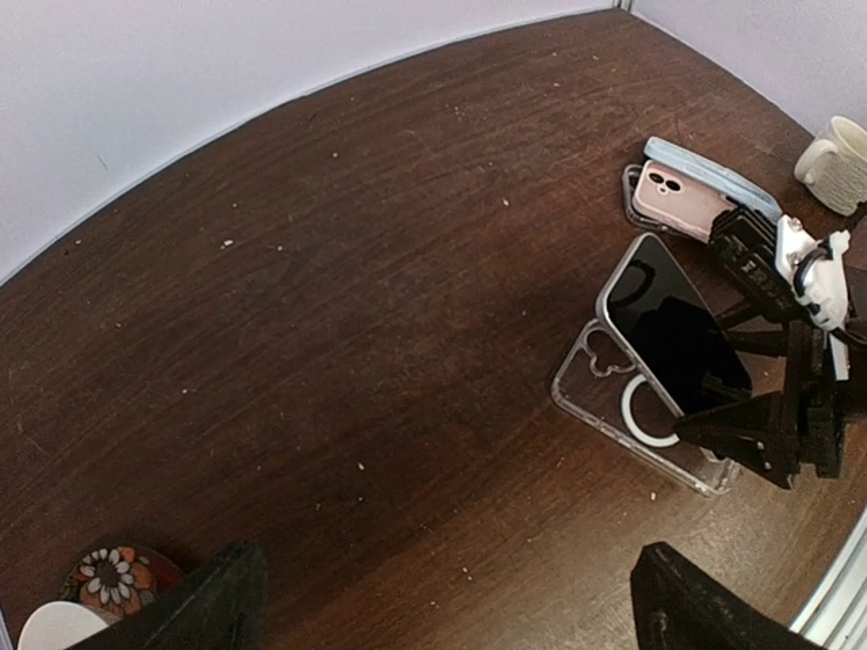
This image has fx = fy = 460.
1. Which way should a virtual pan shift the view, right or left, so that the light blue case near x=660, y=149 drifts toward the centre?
right
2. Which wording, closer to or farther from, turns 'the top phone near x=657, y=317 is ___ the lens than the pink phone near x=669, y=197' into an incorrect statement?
farther from
